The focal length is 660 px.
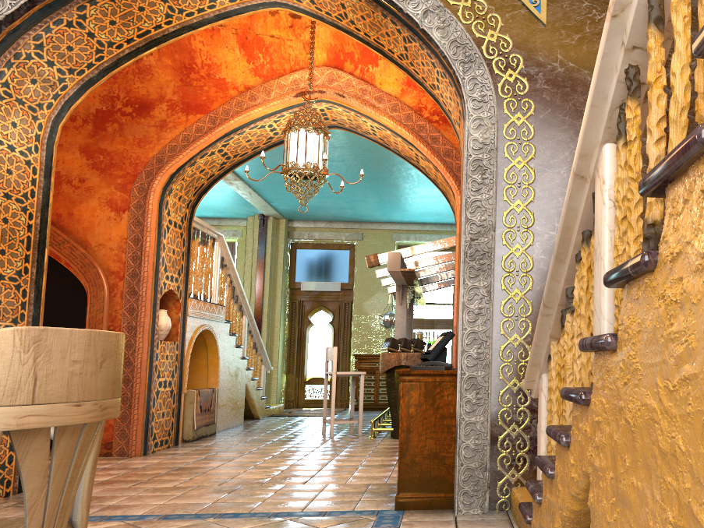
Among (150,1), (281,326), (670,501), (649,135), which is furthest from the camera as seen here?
(281,326)

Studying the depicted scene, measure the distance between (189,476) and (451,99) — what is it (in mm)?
4293

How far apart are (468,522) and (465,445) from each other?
21.6 inches

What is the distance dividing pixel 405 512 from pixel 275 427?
6989 millimetres

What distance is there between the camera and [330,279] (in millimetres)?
16505

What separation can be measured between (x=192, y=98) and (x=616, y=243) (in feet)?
24.8

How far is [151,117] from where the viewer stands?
8.97 meters

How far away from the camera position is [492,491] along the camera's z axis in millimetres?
4721

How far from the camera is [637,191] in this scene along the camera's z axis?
2.02 meters

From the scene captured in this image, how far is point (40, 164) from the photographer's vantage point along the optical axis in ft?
21.5

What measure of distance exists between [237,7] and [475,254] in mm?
3390

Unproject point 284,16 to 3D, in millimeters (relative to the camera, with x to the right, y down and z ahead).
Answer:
(-774, -2857, 8350)

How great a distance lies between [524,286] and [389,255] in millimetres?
4370

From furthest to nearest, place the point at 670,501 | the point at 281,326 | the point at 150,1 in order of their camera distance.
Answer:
the point at 281,326 → the point at 150,1 → the point at 670,501

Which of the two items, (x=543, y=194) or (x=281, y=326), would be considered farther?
(x=281, y=326)

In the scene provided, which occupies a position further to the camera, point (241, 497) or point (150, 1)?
point (150, 1)

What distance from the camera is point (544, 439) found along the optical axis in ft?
12.0

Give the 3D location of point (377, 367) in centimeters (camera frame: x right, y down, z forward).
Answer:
(62, 234, 1530)

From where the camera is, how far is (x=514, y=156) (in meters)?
5.07

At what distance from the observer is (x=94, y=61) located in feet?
21.5

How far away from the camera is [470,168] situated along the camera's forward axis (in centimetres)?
500

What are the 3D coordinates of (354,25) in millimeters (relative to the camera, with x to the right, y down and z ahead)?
(12, -2127, 6266)

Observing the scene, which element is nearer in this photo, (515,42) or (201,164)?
(515,42)
